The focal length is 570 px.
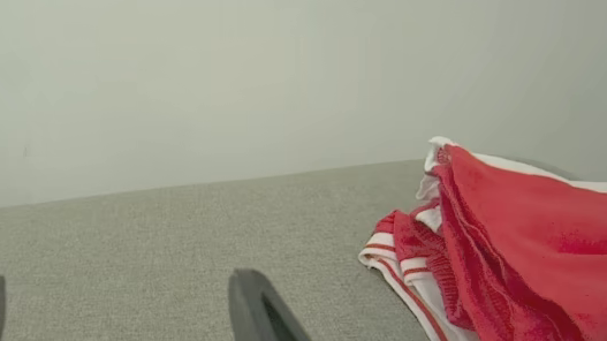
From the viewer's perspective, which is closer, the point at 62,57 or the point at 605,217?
the point at 605,217

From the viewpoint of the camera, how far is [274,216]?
0.434 m

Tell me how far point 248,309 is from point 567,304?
175 millimetres

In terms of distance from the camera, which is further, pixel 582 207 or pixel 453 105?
pixel 453 105

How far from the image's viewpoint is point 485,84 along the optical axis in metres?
0.707

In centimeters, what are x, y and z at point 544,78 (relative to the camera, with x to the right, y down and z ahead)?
(24.8, -9.2, 72.2)

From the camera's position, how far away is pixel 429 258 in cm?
33.9

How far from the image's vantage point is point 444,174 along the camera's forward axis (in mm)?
326

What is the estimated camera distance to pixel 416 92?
0.690m

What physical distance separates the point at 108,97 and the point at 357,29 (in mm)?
266

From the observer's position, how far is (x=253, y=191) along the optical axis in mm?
483

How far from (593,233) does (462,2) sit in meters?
0.408

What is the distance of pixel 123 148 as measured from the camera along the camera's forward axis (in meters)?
0.628

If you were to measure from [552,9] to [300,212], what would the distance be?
1.315 feet

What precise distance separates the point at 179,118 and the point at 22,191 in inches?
8.00

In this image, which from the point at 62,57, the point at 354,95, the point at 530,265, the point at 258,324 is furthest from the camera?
the point at 354,95

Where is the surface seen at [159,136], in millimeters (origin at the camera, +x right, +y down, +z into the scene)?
(-158, -41, 633)

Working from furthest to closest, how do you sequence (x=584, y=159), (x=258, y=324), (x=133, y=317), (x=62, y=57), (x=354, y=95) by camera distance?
1. (x=584, y=159)
2. (x=354, y=95)
3. (x=62, y=57)
4. (x=133, y=317)
5. (x=258, y=324)

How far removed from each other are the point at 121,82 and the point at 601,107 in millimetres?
532

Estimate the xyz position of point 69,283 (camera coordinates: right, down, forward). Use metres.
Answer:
(-0.146, 0.069, 0.334)

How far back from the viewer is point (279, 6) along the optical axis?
0.620 m

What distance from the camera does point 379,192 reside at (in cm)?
47.7

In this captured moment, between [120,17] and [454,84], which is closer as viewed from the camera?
[120,17]
